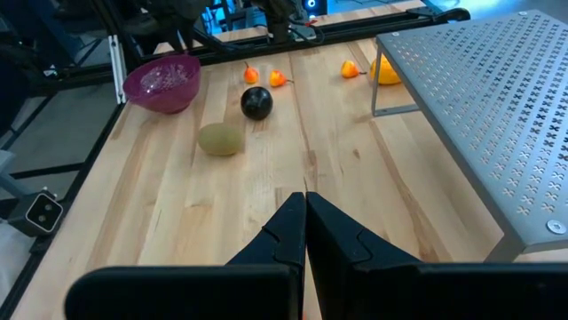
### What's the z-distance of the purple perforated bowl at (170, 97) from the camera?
0.524 metres

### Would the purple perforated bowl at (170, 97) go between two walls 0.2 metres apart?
yes

